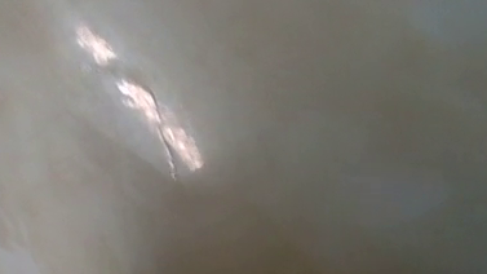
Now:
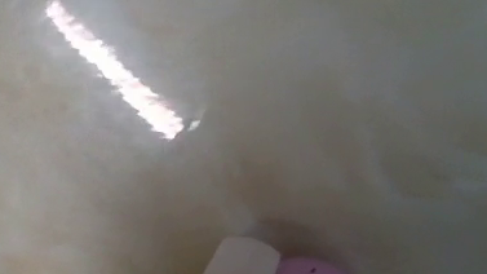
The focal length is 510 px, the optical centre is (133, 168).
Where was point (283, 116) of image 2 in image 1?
[79, 261]
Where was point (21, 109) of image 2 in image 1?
out of view
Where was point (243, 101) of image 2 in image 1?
[53, 245]
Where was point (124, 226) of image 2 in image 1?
out of view
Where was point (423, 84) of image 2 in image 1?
[162, 256]
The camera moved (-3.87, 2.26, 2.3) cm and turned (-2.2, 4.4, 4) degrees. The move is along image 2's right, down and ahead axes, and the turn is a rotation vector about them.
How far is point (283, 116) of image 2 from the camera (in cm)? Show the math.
Match in image 1: (79, 261)
Lens distortion: small
Corrected for the turn = (79, 261) rotated by (2.2, -4.4, -4) degrees = (45, 247)
Disparity in x = 45 - 283 = -238 px
Pixels from centre = 45 - 133 = -88 px
Depth = (focal length * move right - pixels from centre * move ahead) / disparity = (510 * (-3.87) - (-88) * 2.3) / (-238) = (-1973.7 - (-202.4)) / (-238) = -1771.3 / (-238) = 7.4 cm
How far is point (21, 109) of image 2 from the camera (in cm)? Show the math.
Match in image 1: out of view, so can't triangulate
Estimated depth ≈ 9.2 cm
